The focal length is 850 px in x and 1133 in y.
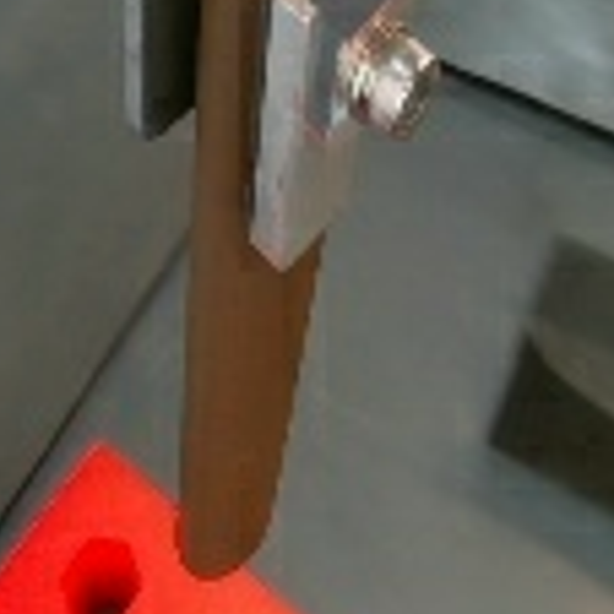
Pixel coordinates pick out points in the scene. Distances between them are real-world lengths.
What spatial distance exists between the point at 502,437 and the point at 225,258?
35.9cm

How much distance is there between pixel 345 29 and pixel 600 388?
440mm

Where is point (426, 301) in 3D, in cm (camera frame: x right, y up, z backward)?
(7.3, 0.2, -54.7)

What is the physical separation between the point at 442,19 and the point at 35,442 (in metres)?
0.39

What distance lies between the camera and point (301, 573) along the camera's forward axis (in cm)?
44.7

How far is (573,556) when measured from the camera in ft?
1.53

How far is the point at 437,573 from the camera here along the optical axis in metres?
0.45

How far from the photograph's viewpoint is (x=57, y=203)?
1.573 feet

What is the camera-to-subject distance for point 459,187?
60.2cm

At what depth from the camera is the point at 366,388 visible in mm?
510

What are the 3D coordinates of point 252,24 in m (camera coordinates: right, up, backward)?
(-0.008, 0.031, -0.125)

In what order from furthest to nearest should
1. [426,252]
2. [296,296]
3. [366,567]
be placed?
1. [426,252]
2. [366,567]
3. [296,296]

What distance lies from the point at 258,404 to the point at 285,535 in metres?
0.28

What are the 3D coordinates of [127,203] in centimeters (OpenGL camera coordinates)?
(-11.0, 4.8, -51.6)

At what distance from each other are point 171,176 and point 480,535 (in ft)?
0.81

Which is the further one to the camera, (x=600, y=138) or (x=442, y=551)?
(x=600, y=138)

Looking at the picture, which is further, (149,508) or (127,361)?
(127,361)

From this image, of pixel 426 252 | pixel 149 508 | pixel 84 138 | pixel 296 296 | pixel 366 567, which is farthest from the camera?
pixel 426 252

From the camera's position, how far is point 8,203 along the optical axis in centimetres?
45.6

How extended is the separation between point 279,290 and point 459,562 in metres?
0.32

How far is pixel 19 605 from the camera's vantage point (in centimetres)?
36.7

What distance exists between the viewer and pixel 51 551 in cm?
38.2

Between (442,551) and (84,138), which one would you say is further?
(84,138)
